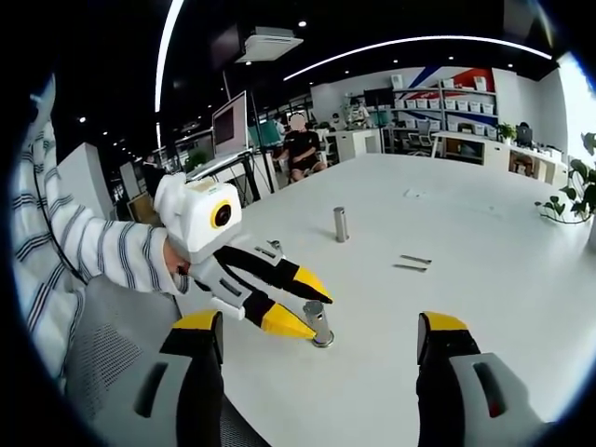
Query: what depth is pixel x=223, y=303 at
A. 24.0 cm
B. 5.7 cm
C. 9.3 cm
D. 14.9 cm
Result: D. 14.9 cm
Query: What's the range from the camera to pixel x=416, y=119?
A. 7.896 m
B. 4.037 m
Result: B. 4.037 m
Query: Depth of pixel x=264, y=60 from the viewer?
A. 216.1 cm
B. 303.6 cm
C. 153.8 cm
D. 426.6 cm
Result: B. 303.6 cm
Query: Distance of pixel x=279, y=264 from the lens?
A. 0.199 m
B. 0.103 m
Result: A. 0.199 m
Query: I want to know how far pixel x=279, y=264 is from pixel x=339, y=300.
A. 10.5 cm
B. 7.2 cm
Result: A. 10.5 cm
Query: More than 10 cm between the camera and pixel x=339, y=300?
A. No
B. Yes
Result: B. Yes
